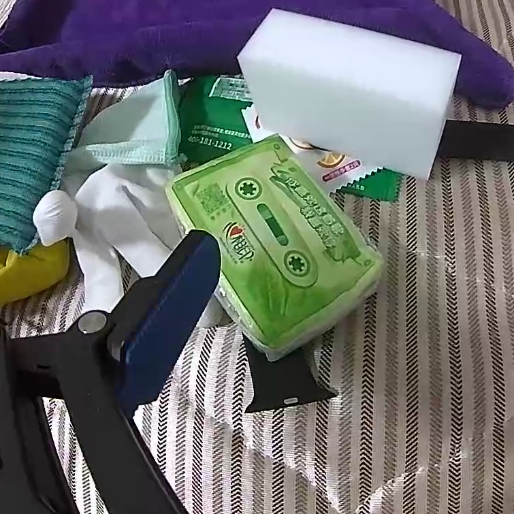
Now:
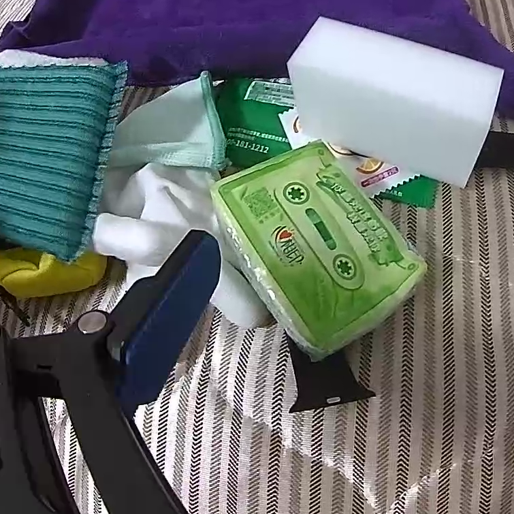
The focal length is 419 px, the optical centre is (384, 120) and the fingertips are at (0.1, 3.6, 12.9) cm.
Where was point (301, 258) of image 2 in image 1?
[252, 254]
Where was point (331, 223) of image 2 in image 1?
[284, 219]
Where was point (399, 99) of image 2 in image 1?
[355, 90]
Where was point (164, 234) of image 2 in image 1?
[122, 233]
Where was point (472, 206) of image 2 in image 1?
[438, 199]
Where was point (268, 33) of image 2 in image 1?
[231, 30]
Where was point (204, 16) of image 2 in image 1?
[173, 17]
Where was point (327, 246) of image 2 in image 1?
[279, 242]
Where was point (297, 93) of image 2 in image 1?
[251, 88]
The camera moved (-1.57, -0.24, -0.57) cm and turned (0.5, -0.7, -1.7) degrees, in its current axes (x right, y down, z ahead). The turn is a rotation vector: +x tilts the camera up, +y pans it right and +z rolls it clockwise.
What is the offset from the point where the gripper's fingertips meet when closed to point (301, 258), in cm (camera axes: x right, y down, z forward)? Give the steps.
In image 1: (252, 254)
Lens distortion: too large to triangulate
Estimated depth ≈ 13.5 cm
Right of the camera ≈ -2.8 cm
Down from the camera ≈ 4.7 cm
From the fingertips = (right, down, depth) - fingertips = (-2.8, 4.7, 13.5) - (0.1, 3.6, 12.9) = (-2.9, 1.1, 0.6) cm
Between the fingers? maybe
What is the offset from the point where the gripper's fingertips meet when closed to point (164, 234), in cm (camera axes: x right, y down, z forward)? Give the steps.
In image 1: (122, 233)
Lens distortion: too large to triangulate
Estimated depth ≈ 14.9 cm
Right of the camera ≈ -9.0 cm
Down from the camera ≈ 4.7 cm
From the fingertips = (right, down, depth) - fingertips = (-9.0, 4.7, 14.9) - (0.1, 3.6, 12.9) = (-9.1, 1.1, 2.0) cm
Between the fingers? no
